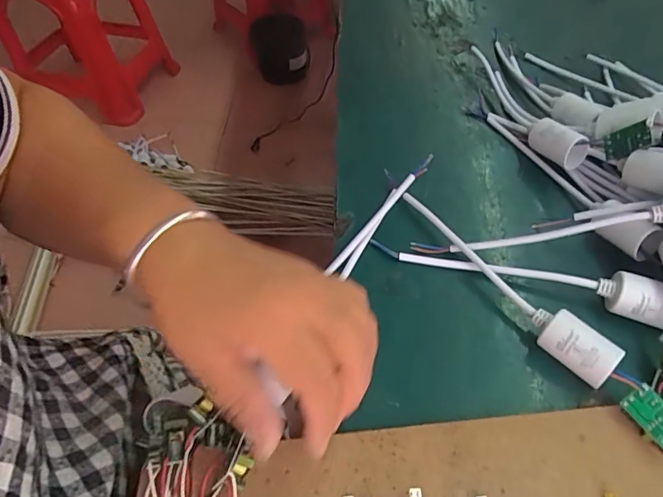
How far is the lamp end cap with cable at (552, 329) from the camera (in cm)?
31.6
